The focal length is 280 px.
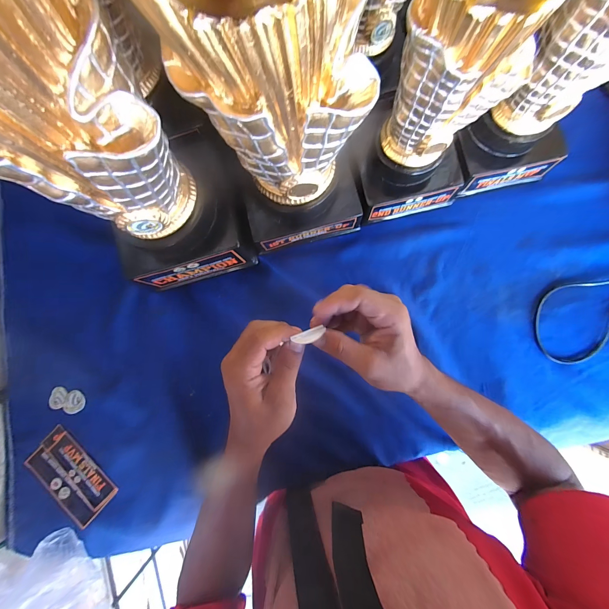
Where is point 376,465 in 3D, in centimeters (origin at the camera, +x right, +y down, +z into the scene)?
(10.7, 24.0, 42.0)

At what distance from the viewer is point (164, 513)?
419 millimetres

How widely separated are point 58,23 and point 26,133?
0.214 ft

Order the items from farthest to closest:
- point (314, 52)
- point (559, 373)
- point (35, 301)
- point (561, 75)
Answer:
point (35, 301) → point (559, 373) → point (561, 75) → point (314, 52)

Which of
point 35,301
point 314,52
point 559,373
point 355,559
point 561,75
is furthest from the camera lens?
point 35,301

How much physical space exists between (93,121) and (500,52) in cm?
30.3

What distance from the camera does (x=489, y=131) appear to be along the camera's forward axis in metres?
0.377

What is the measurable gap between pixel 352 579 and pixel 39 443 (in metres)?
0.504

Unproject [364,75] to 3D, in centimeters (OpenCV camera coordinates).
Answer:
(4.9, -18.7, 23.0)

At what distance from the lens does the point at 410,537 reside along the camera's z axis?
0.256m

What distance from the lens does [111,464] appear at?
43.0cm

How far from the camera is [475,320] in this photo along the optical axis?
43.5 cm

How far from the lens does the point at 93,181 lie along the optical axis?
223 mm

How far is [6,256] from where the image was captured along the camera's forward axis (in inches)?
18.81

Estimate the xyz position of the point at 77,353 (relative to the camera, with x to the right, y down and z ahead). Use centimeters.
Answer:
(-36.8, 8.0, 45.5)

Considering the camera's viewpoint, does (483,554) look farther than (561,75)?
No

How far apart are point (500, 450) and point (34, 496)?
63.9 cm

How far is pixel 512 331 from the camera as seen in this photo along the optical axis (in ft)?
1.396

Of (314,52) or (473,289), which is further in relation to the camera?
(473,289)

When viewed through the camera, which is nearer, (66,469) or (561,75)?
(561,75)

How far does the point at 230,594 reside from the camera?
1.022ft

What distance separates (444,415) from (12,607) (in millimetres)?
476

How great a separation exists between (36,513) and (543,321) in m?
0.802
